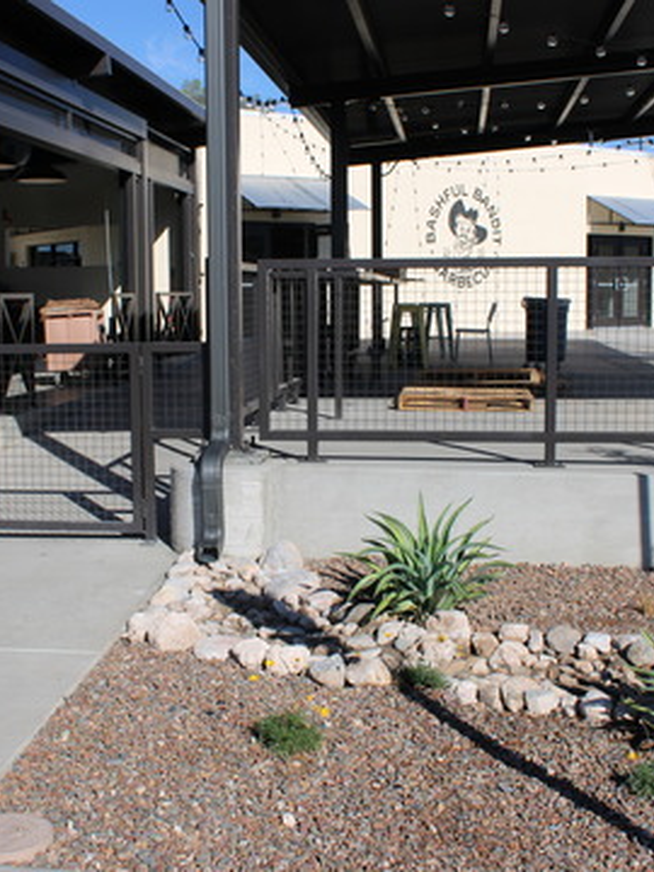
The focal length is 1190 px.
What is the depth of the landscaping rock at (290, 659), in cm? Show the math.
Opposite edges: (264, 659), (311, 659)
Physical size ≈ 20.0 cm
Size in the image = 311 - 264 = 47 px
Depth = focal length * physical size / size in the image = 1190 * 20.0 / 47 = 506.4 cm
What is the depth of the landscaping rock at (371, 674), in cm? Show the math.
Opposite edges: (345, 677), (391, 674)
Physical size ≈ 19.1 cm
Size in the image = sqrt((391 - 345)^2 + (677 - 674)^2) = 46 px
Depth = focal length * physical size / size in the image = 1190 * 19.1 / 46 = 494.1 cm
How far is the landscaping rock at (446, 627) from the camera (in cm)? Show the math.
Opposite edges: (425, 627), (473, 627)
Physical size ≈ 21.3 cm
Size in the image = 473 - 425 = 48 px
Depth = focal length * physical size / size in the image = 1190 * 21.3 / 48 = 528.1 cm
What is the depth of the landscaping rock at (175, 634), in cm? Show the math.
Opposite edges: (148, 633), (201, 633)
Physical size ≈ 23.7 cm
Size in the image = 201 - 148 = 53 px
Depth = focal length * physical size / size in the image = 1190 * 23.7 / 53 = 532.1 cm
